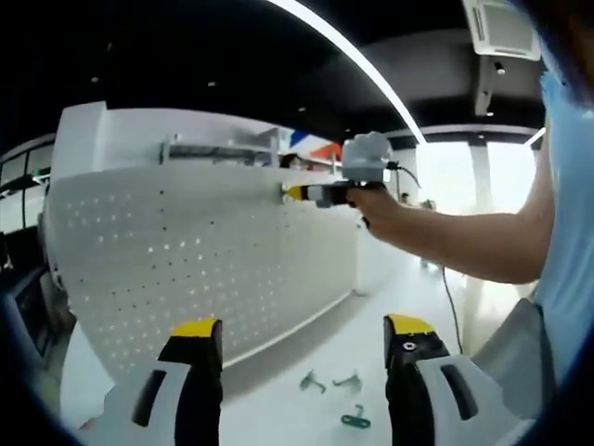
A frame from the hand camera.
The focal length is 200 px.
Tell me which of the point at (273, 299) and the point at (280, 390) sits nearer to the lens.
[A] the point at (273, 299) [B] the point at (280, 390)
B
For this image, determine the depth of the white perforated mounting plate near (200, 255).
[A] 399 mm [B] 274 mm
B
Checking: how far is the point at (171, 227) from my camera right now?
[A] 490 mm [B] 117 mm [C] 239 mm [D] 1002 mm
C
